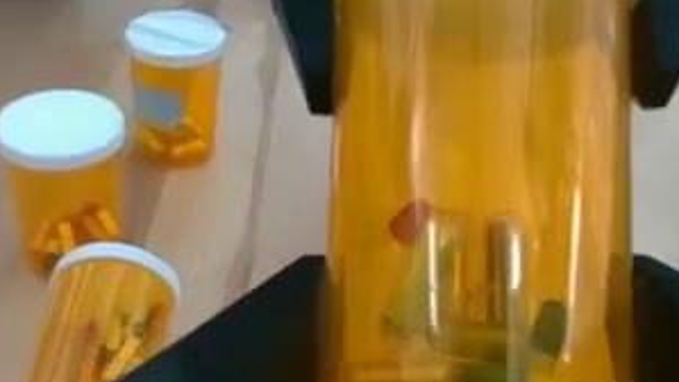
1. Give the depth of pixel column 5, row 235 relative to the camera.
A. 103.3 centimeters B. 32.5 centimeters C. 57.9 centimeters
B
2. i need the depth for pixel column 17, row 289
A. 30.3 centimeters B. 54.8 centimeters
A
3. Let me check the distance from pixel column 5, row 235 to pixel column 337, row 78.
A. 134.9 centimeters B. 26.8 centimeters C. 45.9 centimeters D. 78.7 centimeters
B
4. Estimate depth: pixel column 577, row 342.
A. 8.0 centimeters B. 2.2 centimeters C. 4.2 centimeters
A
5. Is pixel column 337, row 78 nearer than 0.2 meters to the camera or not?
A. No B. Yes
B
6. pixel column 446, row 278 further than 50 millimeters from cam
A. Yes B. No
A
